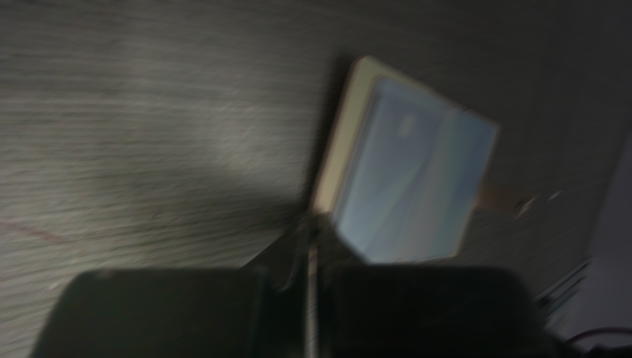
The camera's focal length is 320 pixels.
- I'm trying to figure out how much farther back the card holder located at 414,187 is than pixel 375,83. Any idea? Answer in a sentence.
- The card holder located at 414,187 is 3.8cm farther back.
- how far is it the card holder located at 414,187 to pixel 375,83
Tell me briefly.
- roughly 6.6cm
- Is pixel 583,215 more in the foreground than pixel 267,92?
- No.
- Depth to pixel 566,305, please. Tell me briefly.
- Roughly 57.8cm.
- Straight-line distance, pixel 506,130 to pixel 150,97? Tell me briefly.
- 25.4cm
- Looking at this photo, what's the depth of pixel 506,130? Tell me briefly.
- Approximately 25.3cm.
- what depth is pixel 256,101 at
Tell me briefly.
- Close to 12.2cm.
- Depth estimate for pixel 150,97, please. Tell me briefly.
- Around 10.0cm.
